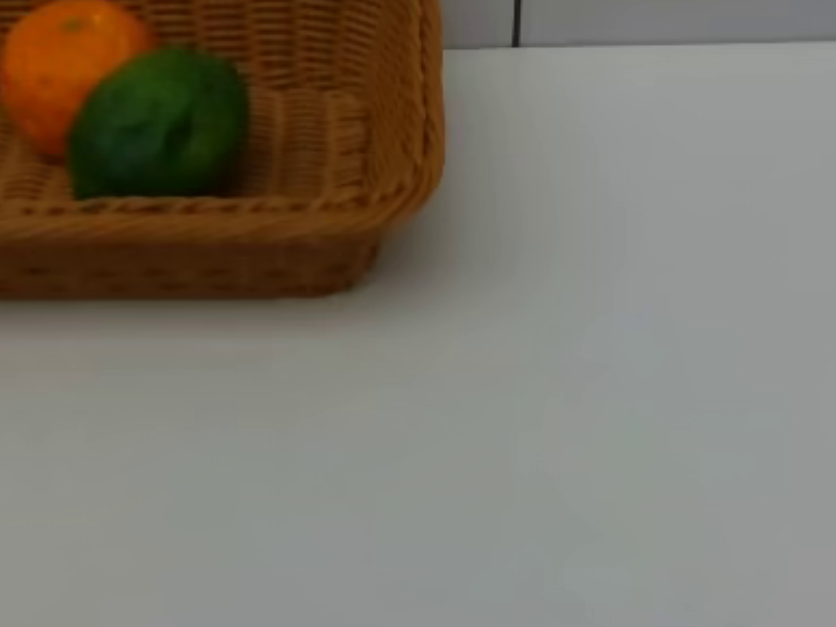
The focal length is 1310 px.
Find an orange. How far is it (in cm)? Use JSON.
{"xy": [76, 39], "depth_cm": 57.6}
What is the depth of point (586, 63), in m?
0.665
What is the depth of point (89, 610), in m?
0.449
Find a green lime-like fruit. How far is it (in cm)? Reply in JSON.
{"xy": [163, 126], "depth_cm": 52.3}
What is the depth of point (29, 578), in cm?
45.9
